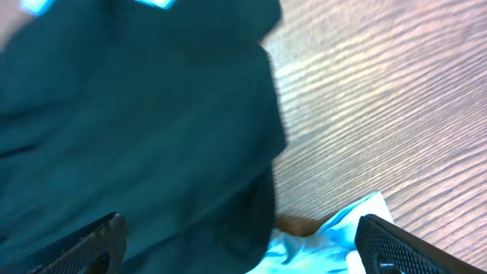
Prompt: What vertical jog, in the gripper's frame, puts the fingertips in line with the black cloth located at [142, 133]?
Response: Down: 3.3 cm.

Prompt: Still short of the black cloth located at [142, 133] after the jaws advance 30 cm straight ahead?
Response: No.

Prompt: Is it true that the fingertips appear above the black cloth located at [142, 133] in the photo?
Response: No.

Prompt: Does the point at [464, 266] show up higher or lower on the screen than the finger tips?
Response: Lower.

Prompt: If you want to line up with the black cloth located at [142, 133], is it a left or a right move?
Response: Left.

